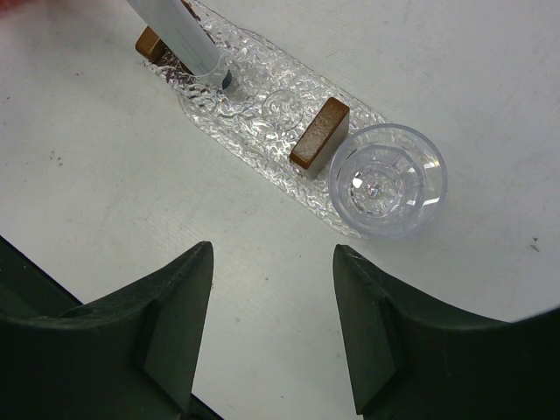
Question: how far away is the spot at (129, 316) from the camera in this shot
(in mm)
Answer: 71 mm.

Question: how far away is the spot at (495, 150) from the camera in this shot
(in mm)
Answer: 321 mm.

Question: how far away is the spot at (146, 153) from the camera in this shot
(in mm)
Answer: 382 mm.

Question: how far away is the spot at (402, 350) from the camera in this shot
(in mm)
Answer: 69 mm.

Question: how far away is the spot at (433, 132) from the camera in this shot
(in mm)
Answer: 332 mm.

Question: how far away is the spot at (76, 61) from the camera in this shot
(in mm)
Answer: 405 mm.

